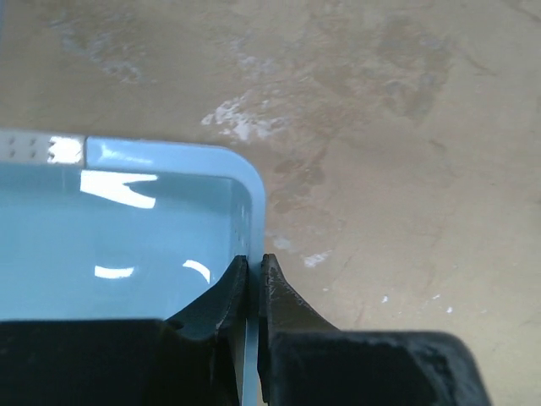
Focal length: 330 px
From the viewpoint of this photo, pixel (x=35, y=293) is 19.4cm away.
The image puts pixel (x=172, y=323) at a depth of 7.3cm.
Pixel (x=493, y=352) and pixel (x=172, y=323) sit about 40.9cm from each other.
